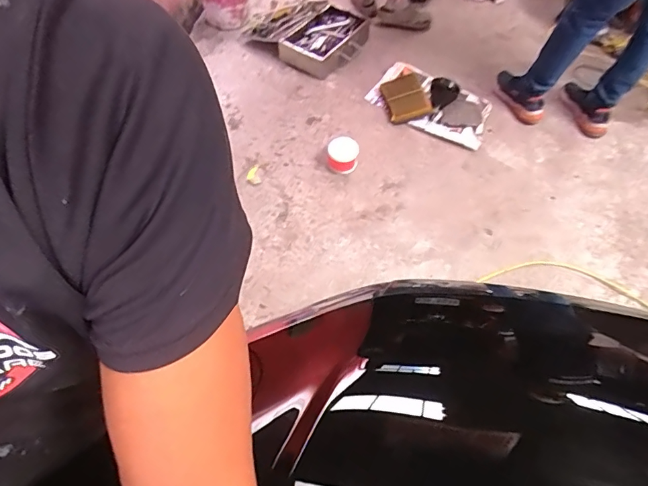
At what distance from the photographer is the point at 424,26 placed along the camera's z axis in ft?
7.428

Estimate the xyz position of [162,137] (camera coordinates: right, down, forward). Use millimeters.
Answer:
(-66, -43, 176)

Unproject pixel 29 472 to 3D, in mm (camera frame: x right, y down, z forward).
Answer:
(-236, 183, 347)

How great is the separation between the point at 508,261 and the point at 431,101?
78.5 centimetres

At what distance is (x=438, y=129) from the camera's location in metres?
1.840

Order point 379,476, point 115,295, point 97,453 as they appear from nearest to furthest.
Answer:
point 115,295 < point 97,453 < point 379,476

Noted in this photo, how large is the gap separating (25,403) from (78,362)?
0.225 ft

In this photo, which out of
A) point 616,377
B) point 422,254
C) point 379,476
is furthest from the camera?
point 422,254

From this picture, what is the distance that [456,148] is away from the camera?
5.824 ft

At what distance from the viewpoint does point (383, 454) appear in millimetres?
993

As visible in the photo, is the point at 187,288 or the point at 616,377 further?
the point at 616,377

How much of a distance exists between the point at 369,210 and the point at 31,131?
150.7 cm

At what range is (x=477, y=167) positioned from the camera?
1728 mm

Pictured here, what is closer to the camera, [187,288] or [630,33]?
[187,288]

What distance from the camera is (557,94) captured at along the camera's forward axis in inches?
76.38

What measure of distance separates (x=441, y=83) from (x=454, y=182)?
1.519 feet

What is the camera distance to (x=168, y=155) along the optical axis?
179 mm

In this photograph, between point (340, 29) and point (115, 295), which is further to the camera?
point (340, 29)

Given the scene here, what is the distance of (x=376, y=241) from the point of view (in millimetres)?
1532

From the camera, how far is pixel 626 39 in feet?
6.821

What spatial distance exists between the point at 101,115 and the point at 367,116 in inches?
73.01

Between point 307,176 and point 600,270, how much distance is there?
3.650ft

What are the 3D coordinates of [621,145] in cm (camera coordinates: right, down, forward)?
(126.7, -41.6, 184.4)
